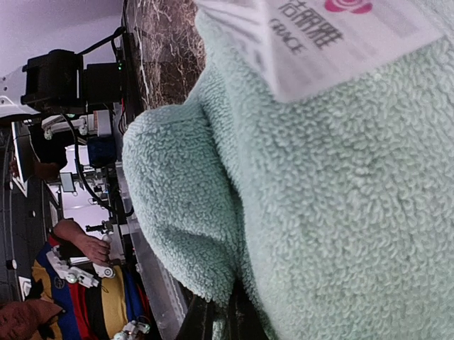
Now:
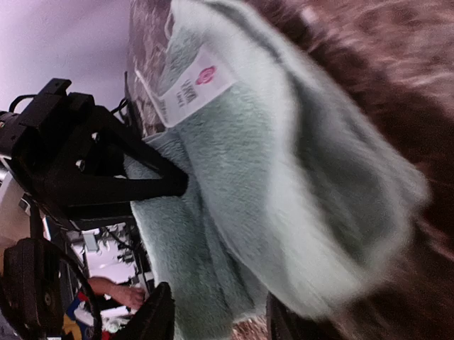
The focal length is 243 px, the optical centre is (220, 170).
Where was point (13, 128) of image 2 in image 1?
moved
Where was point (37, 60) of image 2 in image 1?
out of view
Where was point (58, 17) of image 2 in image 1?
out of view
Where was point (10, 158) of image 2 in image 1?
moved
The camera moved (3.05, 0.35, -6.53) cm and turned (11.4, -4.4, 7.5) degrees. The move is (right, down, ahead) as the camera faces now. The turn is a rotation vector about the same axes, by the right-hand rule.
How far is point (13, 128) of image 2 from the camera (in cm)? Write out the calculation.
Match in image 1: it moved, so can't triangulate
Depth by eye: about 9.4 cm
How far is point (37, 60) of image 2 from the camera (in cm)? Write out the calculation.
Match in image 1: out of view, so can't triangulate
Depth by eye: about 40.2 cm
